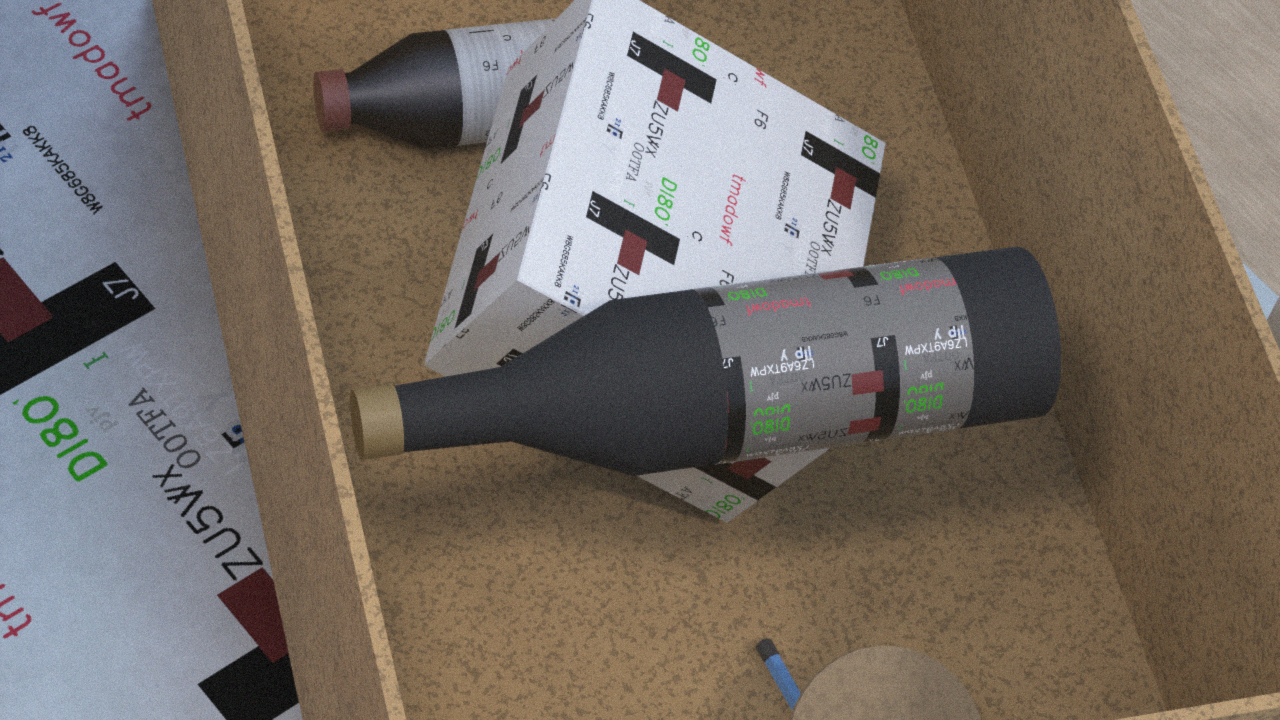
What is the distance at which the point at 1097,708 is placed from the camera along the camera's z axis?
4.740 ft

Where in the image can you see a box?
(647, 199)

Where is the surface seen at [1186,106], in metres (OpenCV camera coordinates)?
(0.507, -0.235, 2.896)

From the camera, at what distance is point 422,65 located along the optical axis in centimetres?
153.2

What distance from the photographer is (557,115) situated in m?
1.413

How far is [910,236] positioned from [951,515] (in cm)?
16.6

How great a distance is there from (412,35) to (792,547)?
12.60 inches

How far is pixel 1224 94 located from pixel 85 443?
5.538 feet

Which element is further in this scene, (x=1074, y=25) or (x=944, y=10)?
(x=944, y=10)

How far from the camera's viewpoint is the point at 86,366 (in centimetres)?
147.8

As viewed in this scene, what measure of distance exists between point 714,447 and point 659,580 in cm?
14.9

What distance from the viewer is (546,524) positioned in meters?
1.460

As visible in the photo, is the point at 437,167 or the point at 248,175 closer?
the point at 248,175

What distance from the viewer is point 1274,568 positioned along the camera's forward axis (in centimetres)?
131.9

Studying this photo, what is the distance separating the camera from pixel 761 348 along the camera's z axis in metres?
1.311

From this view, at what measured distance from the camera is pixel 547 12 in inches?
64.47

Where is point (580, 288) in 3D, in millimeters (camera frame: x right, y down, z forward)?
(-26, -31, 1368)

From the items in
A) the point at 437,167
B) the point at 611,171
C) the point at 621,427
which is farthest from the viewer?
the point at 437,167
